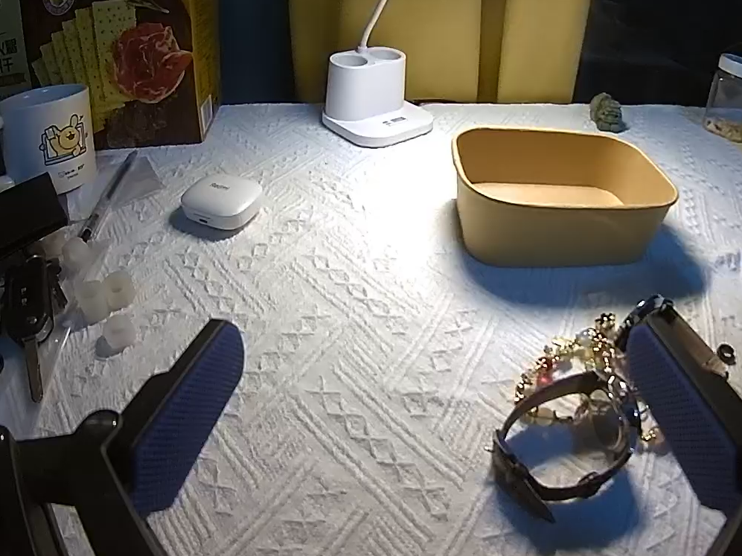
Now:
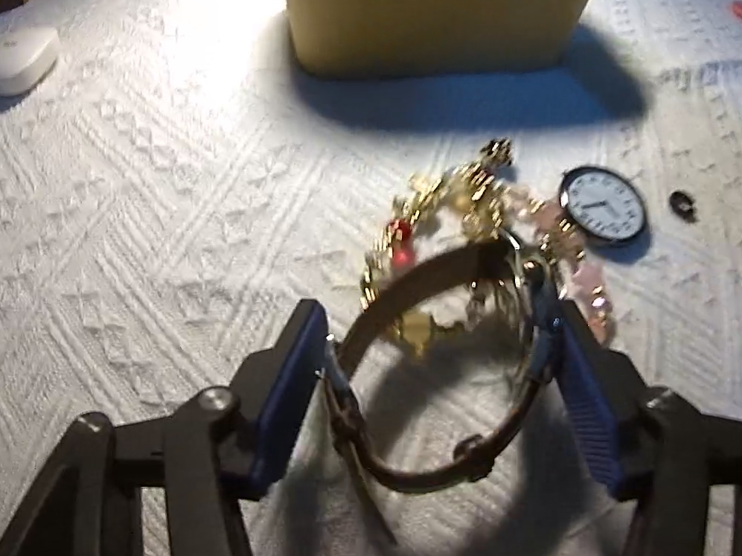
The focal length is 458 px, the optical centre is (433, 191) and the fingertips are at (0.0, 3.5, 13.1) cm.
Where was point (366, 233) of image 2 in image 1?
[525, 369]
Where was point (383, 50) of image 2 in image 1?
[530, 249]
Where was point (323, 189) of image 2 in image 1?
[496, 341]
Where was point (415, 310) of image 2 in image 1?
[544, 406]
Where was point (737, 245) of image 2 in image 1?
out of view
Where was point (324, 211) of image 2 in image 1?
[498, 355]
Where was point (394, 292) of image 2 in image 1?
[537, 395]
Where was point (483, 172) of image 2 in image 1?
[599, 335]
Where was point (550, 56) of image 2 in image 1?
[638, 253]
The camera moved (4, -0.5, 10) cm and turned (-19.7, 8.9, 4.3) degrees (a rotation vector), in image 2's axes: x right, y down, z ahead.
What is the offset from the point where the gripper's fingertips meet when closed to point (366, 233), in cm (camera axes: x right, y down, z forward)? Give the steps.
In image 1: (525, 369)
Lens distortion: too large to triangulate
Estimated depth ≈ 15.9 cm
Right of the camera = (x − centre x) × depth / focal length = (366 − 433) × 15.9 / 458 = -2.3 cm
Down from the camera = (y − centre y) × depth / focal length = (233 − 191) × 15.9 / 458 = 1.5 cm
From the fingertips = (right, down, depth) − fingertips = (-2.3, 1.5, 15.9) − (0.0, 3.5, 13.1) = (-2.3, -2.0, 2.8) cm
Between the fingers? no
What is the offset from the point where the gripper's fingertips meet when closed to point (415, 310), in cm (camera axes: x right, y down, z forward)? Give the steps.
In image 1: (544, 406)
Lens distortion: too large to triangulate
Estimated depth ≈ 13.6 cm
Right of the camera = (x − centre x) × depth / focal length = (415 − 433) × 13.6 / 458 = -0.5 cm
Down from the camera = (y − centre y) × depth / focal length = (310 − 191) × 13.6 / 458 = 3.5 cm
From the fingertips = (right, down, depth) − fingertips = (-0.5, 3.5, 13.6) − (0.0, 3.5, 13.1) = (-0.5, 0.0, 0.5) cm
Between the fingers? yes
